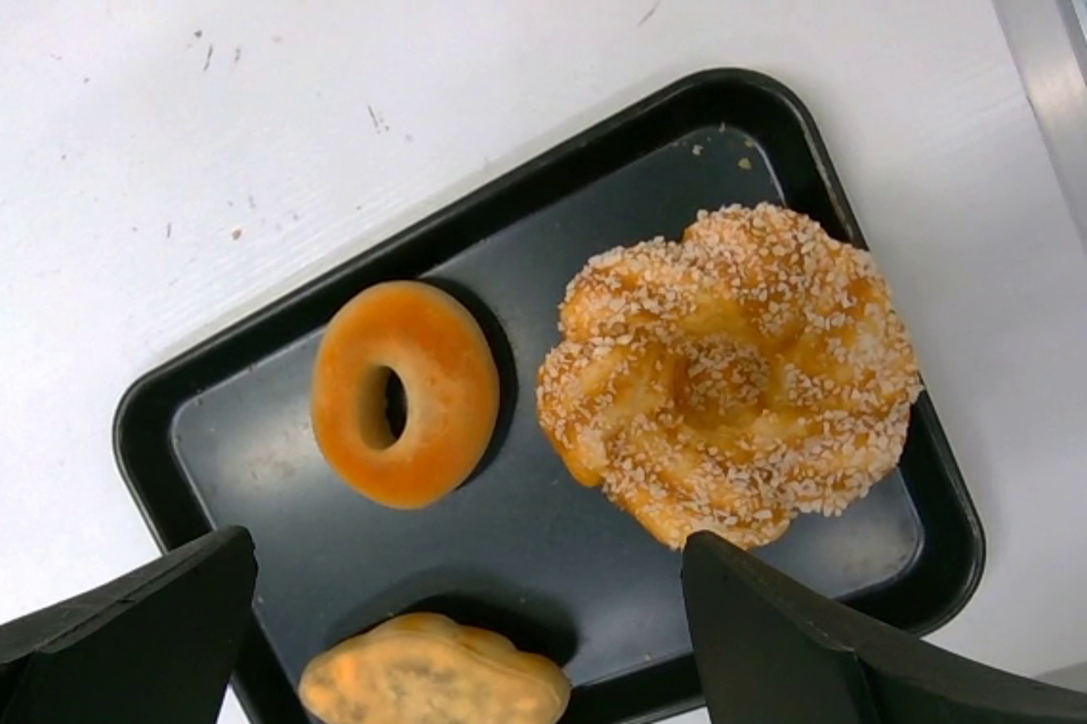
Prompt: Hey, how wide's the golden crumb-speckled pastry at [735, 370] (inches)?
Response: 4.5

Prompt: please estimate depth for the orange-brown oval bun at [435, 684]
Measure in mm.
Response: 330

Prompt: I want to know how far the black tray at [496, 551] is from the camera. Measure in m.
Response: 0.352

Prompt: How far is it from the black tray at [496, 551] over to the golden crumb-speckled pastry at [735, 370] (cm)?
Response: 14.1

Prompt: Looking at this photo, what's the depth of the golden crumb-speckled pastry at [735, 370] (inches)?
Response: 10.7

